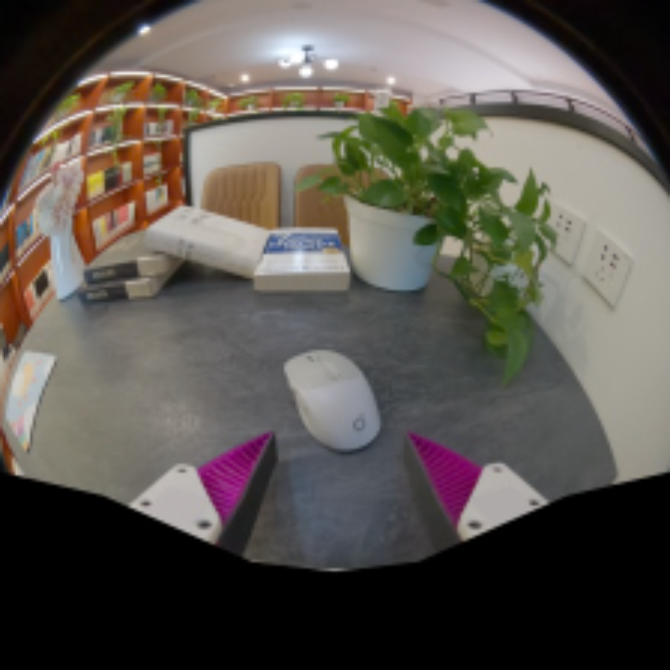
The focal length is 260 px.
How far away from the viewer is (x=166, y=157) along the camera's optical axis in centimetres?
194.2

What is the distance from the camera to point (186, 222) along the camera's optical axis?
0.38 m

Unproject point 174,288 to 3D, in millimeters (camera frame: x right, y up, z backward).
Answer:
(-270, 76, -375)

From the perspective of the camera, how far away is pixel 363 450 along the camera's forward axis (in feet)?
0.67

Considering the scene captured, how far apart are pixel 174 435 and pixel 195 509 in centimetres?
16.1

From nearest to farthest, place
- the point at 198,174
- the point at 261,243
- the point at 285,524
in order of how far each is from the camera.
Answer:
the point at 285,524, the point at 261,243, the point at 198,174

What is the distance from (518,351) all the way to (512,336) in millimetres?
19

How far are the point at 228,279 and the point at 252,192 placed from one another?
35.62 inches

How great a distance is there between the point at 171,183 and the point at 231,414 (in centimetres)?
329.5

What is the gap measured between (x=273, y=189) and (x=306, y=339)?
1.05 meters

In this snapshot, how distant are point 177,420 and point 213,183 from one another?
4.007ft

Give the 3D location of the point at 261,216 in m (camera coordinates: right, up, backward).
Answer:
(-0.349, 0.554, -1.115)

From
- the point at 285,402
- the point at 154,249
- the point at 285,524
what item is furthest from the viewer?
the point at 154,249

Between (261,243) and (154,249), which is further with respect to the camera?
(261,243)

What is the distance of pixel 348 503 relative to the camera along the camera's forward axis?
0.17m

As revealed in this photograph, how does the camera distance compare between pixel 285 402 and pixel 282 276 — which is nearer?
pixel 285 402

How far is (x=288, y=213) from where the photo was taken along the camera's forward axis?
4.186ft

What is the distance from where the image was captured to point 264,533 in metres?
0.14

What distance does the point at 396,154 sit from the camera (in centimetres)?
21.1

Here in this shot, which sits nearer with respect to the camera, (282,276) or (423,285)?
(282,276)

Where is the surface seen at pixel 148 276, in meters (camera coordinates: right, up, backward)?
(-0.314, 0.096, -0.347)

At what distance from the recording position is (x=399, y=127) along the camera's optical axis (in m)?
0.18

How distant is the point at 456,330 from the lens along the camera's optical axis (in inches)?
13.19
